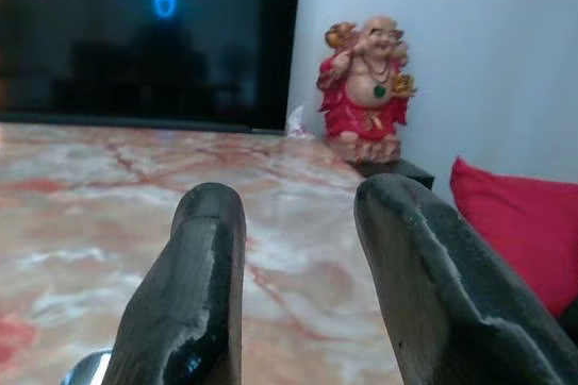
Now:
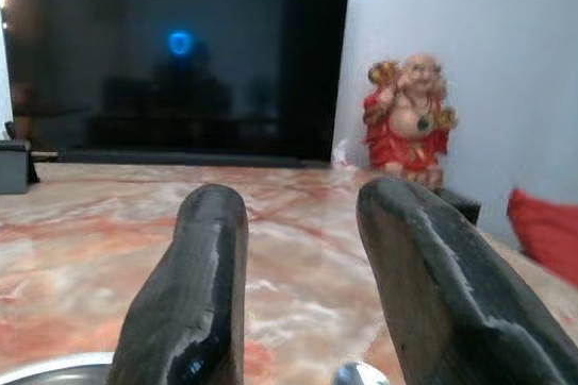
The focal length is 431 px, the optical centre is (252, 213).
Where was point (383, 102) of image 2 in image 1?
[339, 67]
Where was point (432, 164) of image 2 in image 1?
[390, 134]
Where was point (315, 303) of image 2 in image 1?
[140, 276]
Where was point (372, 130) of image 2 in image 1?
[327, 97]
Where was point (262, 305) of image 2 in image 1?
[74, 277]
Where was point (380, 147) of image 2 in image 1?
[335, 115]
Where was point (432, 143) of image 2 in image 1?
[390, 111]
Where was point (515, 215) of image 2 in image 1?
[457, 185]
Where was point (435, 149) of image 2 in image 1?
[394, 119]
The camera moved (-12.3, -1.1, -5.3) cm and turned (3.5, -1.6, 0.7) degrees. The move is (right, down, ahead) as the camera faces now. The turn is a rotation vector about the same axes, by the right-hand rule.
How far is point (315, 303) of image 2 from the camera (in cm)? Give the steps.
Match in image 1: (140, 276)
Lens distortion: small
With the camera's turn undone = (140, 276) rotated by (-3.5, 1.6, -0.7) degrees = (153, 304)
Parallax in x = 153 - 315 = -162 px
Pixels from centre = 153 - 252 = -99 px
Depth = (focal length * move right - pixels from centre * move ahead) / parallax = (431 * (-12.3) - (-99) * (-5.3)) / (-162) = (-5301.3 - 524.7) / (-162) = -5826 / (-162) = 36.0 cm
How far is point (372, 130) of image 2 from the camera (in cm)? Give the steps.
Match in image 1: (327, 97)
Lens distortion: small
With the camera's turn undone = (327, 97) rotated by (-3.5, 1.6, -0.7) degrees = (337, 123)
Parallax in x = 337 - 372 = -35 px
Pixels from centre = 337 - 252 = 85 px
Depth = (focal length * move right - pixels from centre * move ahead) / parallax = (431 * (-12.3) - 85 * (-5.3)) / (-35) = (-5301.3 - (-450.5)) / (-35) = -4850.8 / (-35) = 138.6 cm
